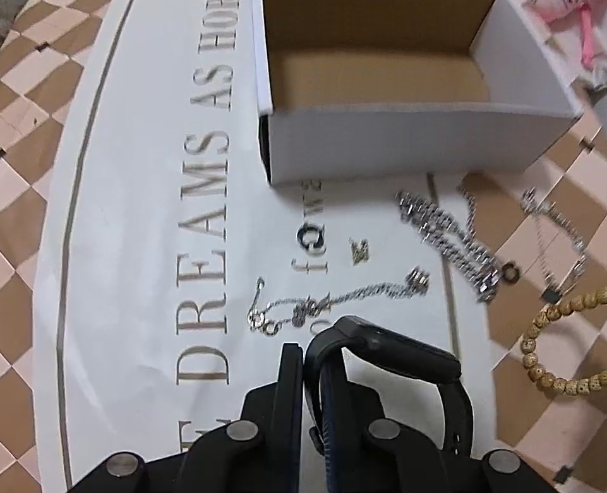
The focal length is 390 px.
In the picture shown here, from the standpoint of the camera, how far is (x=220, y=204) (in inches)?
8.70

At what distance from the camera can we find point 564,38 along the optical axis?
66.3cm

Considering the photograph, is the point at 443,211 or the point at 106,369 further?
the point at 443,211

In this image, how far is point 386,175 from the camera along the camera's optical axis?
9.18 inches

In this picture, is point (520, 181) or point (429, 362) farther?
point (520, 181)

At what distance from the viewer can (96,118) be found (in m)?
0.237

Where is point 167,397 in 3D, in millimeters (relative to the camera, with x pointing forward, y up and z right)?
(185, -80, -72)

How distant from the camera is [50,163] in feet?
0.737

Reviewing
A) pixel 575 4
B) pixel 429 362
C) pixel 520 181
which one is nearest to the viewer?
pixel 429 362

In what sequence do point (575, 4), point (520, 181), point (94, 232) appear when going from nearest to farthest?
point (94, 232)
point (520, 181)
point (575, 4)

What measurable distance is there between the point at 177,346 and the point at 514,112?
0.217 m

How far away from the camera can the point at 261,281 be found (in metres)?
0.208

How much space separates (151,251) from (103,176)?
65 millimetres

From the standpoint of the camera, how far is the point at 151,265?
207 millimetres

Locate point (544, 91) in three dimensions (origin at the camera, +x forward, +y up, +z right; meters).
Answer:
(0.198, 0.100, 0.153)

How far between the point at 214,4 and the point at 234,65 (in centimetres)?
8.3

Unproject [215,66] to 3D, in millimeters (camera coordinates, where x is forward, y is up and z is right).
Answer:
(255, 131, -64)

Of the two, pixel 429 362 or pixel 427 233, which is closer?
pixel 429 362

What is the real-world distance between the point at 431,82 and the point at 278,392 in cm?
25.0

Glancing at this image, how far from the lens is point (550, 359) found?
20.1cm

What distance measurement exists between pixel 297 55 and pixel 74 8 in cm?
24.2

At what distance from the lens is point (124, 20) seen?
27.2cm

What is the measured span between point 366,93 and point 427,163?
0.069 meters
